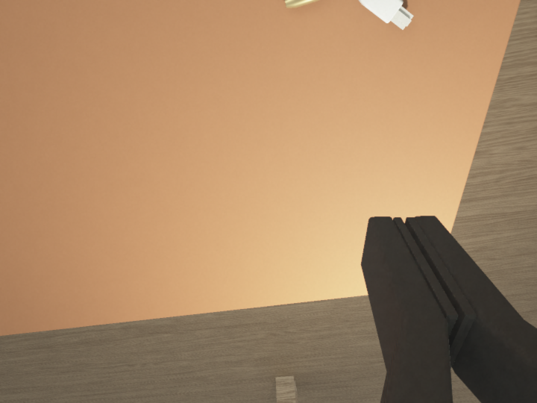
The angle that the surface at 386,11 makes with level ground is 0 degrees.
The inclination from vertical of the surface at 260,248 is 90 degrees.
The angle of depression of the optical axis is 50 degrees.
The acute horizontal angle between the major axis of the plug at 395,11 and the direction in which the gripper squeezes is 32 degrees.
